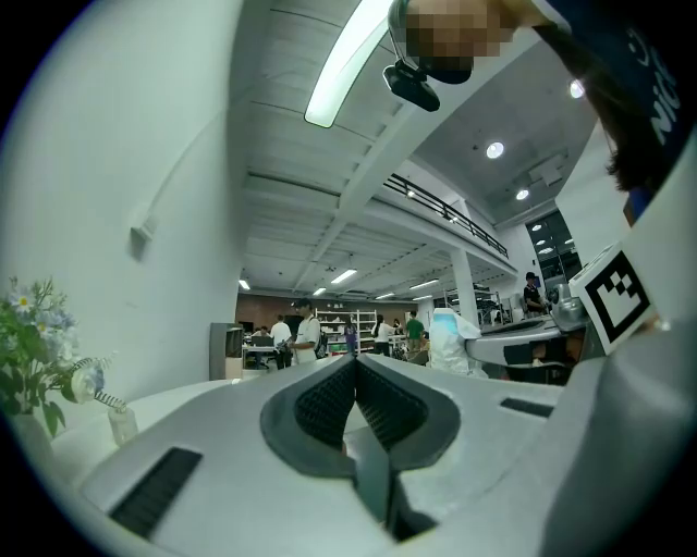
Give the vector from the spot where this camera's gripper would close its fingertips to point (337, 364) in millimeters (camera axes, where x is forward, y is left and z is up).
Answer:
(-23, 16, 2)

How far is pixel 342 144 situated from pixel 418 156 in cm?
333.3

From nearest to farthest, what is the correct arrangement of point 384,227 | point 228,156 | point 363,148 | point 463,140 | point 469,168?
1. point 228,156
2. point 363,148
3. point 384,227
4. point 463,140
5. point 469,168

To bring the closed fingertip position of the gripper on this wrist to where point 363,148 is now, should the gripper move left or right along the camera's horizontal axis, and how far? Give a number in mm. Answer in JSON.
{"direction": "right", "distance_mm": 98}

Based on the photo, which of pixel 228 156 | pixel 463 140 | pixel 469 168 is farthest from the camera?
pixel 469 168

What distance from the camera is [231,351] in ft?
4.080

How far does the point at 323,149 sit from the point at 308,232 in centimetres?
153.3

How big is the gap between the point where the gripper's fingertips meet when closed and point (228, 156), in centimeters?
147.2

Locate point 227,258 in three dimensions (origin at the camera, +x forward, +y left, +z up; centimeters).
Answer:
(138.2, 122.5, 17.6)

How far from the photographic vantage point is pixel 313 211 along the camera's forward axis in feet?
7.252

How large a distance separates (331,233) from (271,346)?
2.831 meters

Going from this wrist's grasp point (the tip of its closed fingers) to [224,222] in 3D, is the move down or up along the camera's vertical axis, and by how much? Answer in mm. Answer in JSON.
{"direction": "up", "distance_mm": 513}

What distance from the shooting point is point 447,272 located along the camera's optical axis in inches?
174.82

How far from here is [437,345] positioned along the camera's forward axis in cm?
18.4

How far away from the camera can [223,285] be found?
136.0 cm

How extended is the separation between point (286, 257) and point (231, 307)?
1.993 meters

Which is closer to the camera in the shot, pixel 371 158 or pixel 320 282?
pixel 371 158

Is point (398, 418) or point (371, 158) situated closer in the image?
point (398, 418)

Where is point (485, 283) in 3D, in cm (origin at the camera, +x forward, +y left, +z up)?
(517.1, -500.1, -27.2)

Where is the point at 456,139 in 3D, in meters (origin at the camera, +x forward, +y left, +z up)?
(2.843, -2.516, 3.281)

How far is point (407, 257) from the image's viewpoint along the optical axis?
143.54 inches

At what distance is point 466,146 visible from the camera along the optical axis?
9.679 feet

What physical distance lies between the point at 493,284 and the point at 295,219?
22.538 ft

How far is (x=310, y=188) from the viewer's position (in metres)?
1.781

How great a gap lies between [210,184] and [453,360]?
132.4cm

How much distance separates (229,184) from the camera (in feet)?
3.416

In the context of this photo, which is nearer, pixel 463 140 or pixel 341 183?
pixel 341 183
